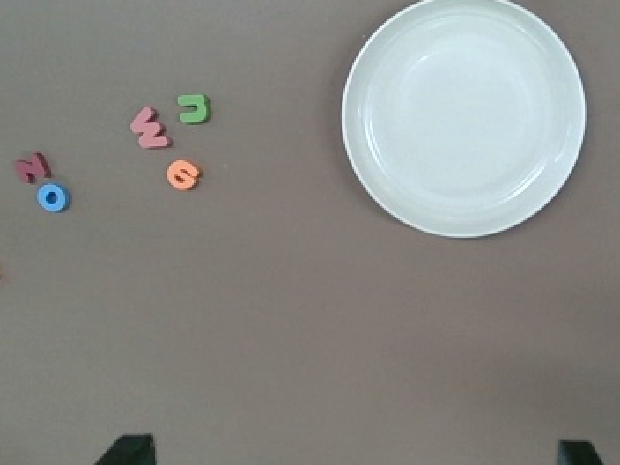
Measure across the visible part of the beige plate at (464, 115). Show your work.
Physical span ≈ 20.1 cm
Opposite edges: (340, 116), (587, 116)
Span in the image = 587 − 340 = 247 px
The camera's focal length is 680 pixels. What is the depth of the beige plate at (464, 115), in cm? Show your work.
Distance = focal length × physical span / span in the image = 680 × 20.1 / 247 = 55.3 cm
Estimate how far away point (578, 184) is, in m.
0.59
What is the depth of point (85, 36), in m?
0.58
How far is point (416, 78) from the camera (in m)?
0.57
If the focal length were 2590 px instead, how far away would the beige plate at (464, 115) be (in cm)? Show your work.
Distance = focal length × physical span / span in the image = 2590 × 20.1 / 247 = 210.8 cm
